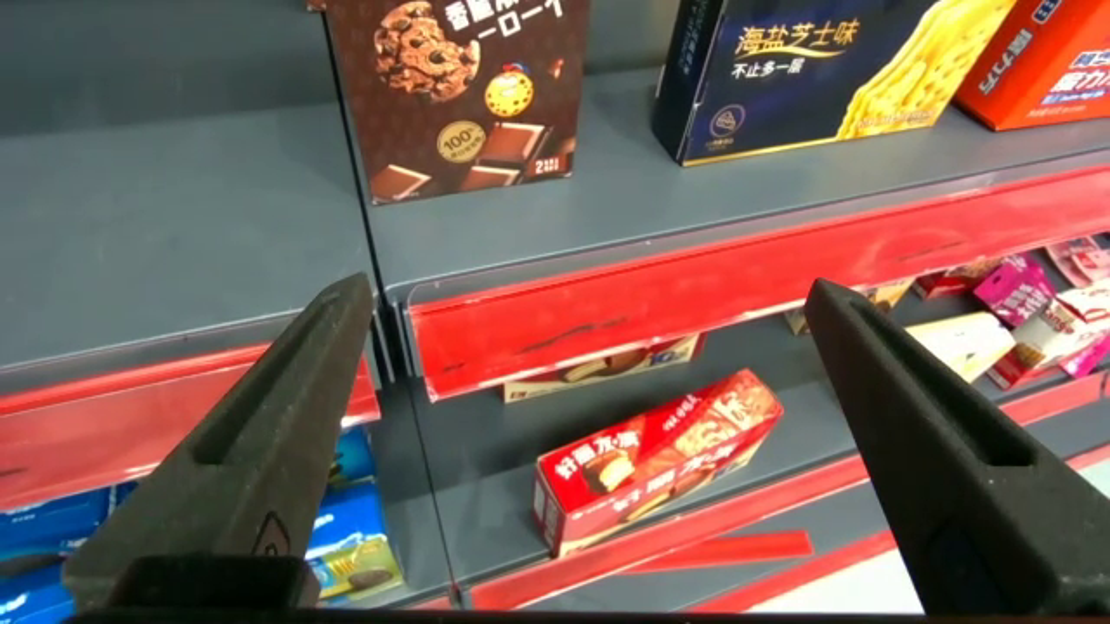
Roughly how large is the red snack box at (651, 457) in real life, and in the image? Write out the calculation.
Actual size ≈ 24.1 cm
Opposite edges: (536, 515), (774, 396)
Size in the image = √((774 - 536)² + (515 - 396)²) = 266 px
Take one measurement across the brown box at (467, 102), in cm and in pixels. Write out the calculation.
Actual size ≈ 8.0 cm
Opposite edges: (347, 102), (578, 102)
Size in the image = 578 - 347 = 231 px
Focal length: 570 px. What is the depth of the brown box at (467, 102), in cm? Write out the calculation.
Depth = focal length · actual size / size in the image = 570 · 8.0 / 231 = 19.7 cm
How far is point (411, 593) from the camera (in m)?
0.491
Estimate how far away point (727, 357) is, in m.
0.654
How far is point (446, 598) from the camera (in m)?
0.500
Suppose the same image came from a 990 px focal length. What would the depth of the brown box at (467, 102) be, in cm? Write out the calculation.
Depth = focal length · actual size / size in the image = 990 · 8.0 / 231 = 34.3 cm
